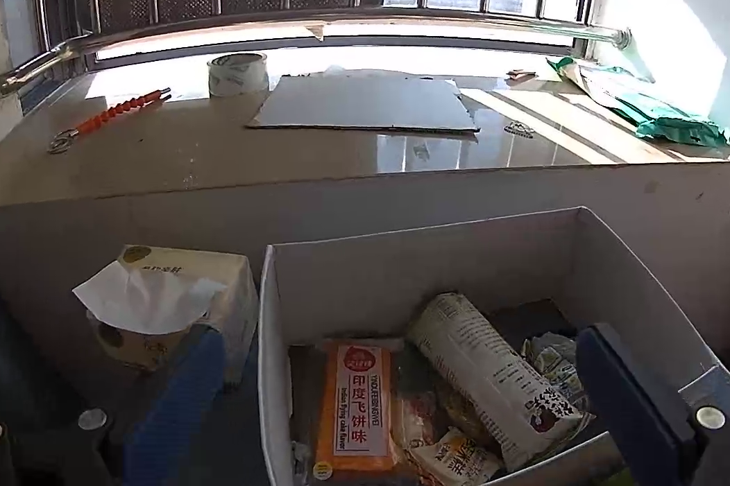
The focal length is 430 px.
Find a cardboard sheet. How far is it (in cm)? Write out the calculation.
Location: (363, 103)
Edge pixels: (267, 96), (464, 105)
Apparent size = sqrt((464 - 267)^2 + (105 - 96)^2) = 197 px
Real size: about 27.5 cm
Distance from the camera = focal length * real size / apparent size = 430 * 27.5 / 197 = 60.0 cm
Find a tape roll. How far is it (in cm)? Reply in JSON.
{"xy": [236, 72], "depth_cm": 56.5}
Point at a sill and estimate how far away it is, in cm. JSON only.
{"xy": [190, 154], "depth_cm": 42.2}
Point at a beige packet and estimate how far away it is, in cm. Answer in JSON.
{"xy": [457, 462], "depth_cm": 24.5}
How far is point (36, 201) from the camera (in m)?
0.322
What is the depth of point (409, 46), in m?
0.885
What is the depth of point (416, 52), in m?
0.842
